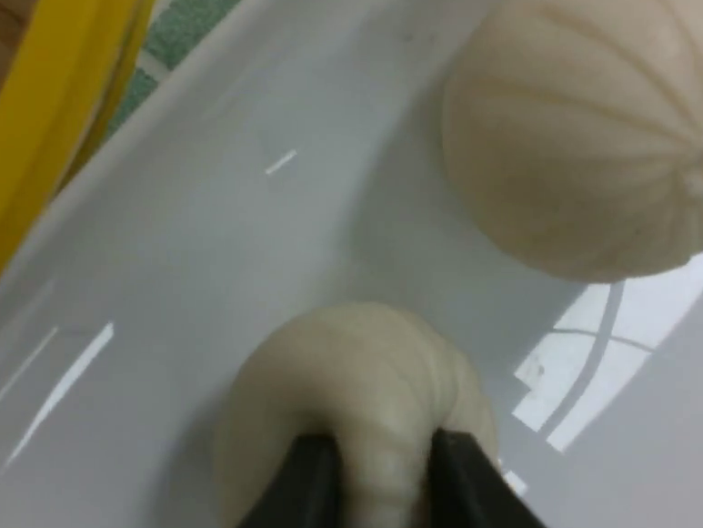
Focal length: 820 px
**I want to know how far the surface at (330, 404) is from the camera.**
0.107 m

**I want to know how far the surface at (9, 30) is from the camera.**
0.103 m

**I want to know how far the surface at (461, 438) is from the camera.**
0.112 m

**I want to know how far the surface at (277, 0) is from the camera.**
0.119 m

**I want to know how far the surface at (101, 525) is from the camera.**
0.144 m

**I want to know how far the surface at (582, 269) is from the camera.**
0.127 m

